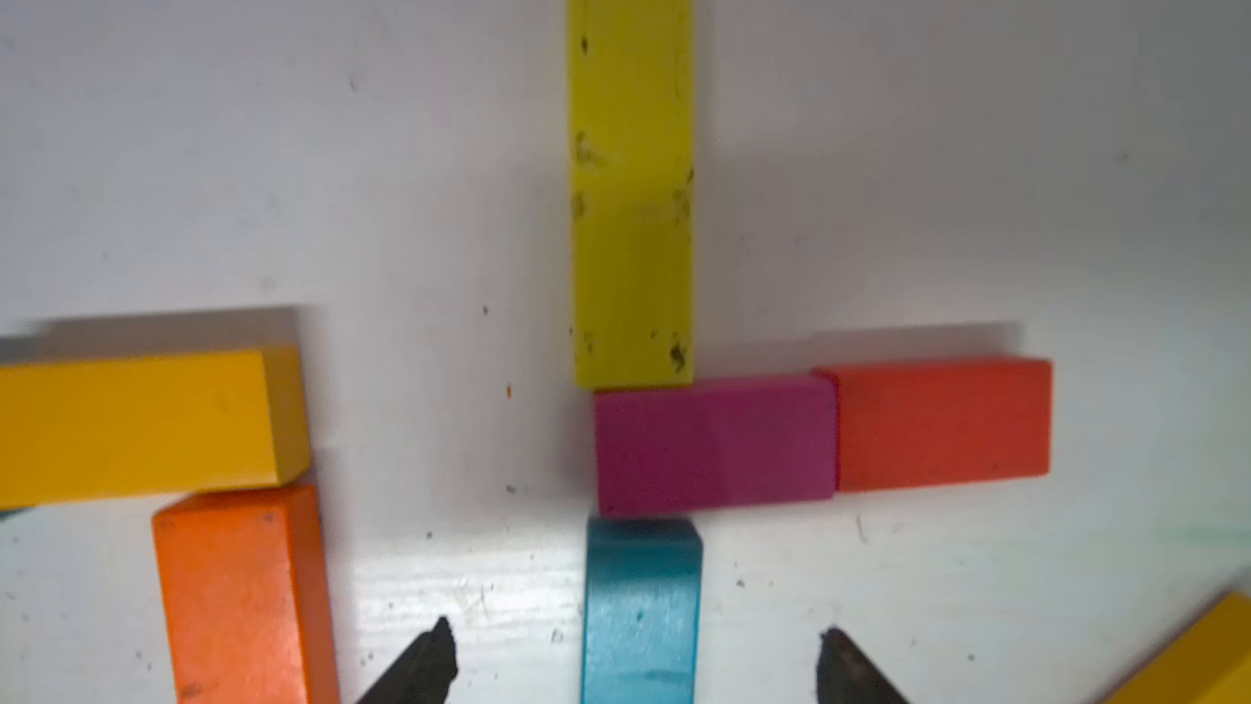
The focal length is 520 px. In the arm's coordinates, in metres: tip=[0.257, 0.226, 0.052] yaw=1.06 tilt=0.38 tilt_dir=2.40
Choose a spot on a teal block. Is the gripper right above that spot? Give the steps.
Teal block: at (641, 625)
Spot straight below the gripper: (611, 578)
Offset right in the image ≈ 0.007 m
Offset up in the image ≈ -0.012 m
Image right, in the arm's axes = (cos(yaw), sin(yaw)) = (cos(1.06), sin(1.06)) = (0.489, 0.872)
Image up, in the arm's axes = (-sin(yaw), cos(yaw)) = (-0.872, 0.489)
Move = offset right × image right + offset up × image up = 0.007 × (0.489, 0.872) + (-0.012) × (-0.872, 0.489) = (0.014, 0.000) m
Goal = tip + move = (0.257, 0.226) + (0.014, 0.000) = (0.271, 0.226) m
Length of the move = √(0.014² + 0.000²) = 0.014 m
Lined up (within 0.02 m)? 0.014 < 0.02, so yes
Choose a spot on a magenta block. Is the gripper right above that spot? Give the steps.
Magenta block: at (733, 440)
Spot straight below the gripper: (611, 578)
Offset right in the image ≈ 0.029 m
Offset up in the image ≈ 0.031 m
Image right, in the arm's axes = (cos(yaw), sin(yaw)) = (cos(1.06), sin(1.06)) = (0.489, 0.872)
Image up, in the arm's axes = (-sin(yaw), cos(yaw)) = (-0.872, 0.489)
Move = offset right × image right + offset up × image up = 0.029 × (0.489, 0.872) + 0.031 × (-0.872, 0.489) = (-0.013, 0.040) m
Goal = tip + move = (0.257, 0.226) + (-0.013, 0.040) = (0.244, 0.266) m
Length of the move = √((-0.013)² + 0.040²) = 0.042 m
Lined up (within 0.02 m)? 0.042 ≥ 0.02, so no
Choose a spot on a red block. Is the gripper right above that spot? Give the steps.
Red block: at (937, 424)
Spot straight below the gripper: (611, 578)
Offset right in the image ≈ 0.081 m
Offset up in the image ≈ 0.034 m
Image right, in the arm's axes = (cos(yaw), sin(yaw)) = (cos(1.06), sin(1.06)) = (0.489, 0.872)
Image up, in the arm's axes = (-sin(yaw), cos(yaw)) = (-0.872, 0.489)
Move = offset right × image right + offset up × image up = 0.081 × (0.489, 0.872) + 0.034 × (-0.872, 0.489) = (0.010, 0.087) m
Goal = tip + move = (0.257, 0.226) + (0.010, 0.087) = (0.267, 0.313) m
Length of the move = √(0.010² + 0.087²) = 0.088 m
Lined up (within 0.02 m)? 0.088 ≥ 0.02, so no
